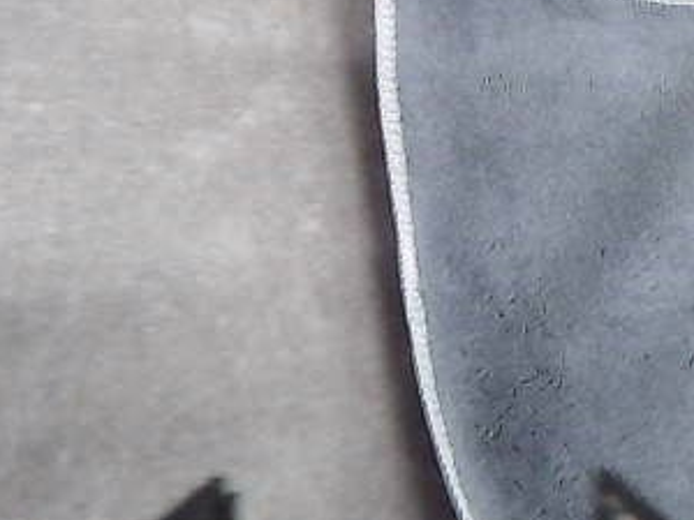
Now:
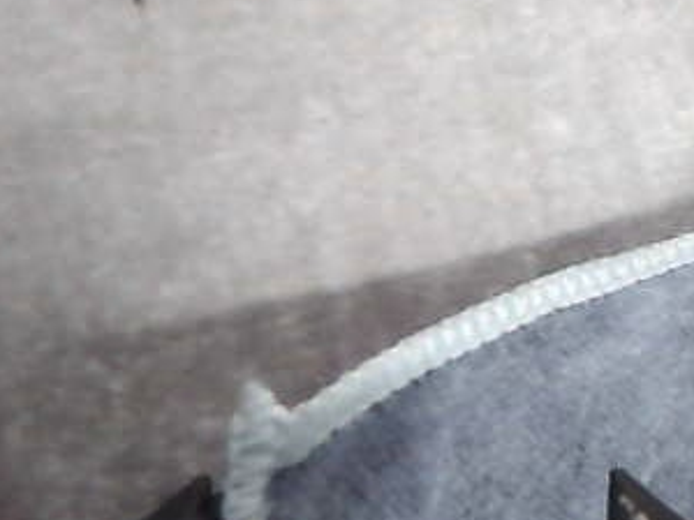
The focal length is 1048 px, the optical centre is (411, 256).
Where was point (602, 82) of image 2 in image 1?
out of view
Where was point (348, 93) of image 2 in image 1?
out of view
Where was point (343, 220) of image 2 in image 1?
out of view
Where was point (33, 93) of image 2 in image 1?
out of view
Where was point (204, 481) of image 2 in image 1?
on the gripper
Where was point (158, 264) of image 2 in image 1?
out of view
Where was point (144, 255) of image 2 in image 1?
out of view
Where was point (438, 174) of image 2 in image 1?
out of view
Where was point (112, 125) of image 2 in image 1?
out of view
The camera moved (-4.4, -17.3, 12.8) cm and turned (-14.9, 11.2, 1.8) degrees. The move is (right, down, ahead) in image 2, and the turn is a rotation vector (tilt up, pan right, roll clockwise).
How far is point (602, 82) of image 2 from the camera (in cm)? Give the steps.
Same point in image 1: out of view, so can't triangulate
Depth by eye ≈ 19.1 cm
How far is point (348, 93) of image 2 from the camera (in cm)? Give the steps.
Same point in image 1: out of view, so can't triangulate
Depth by eye ≈ 15.5 cm
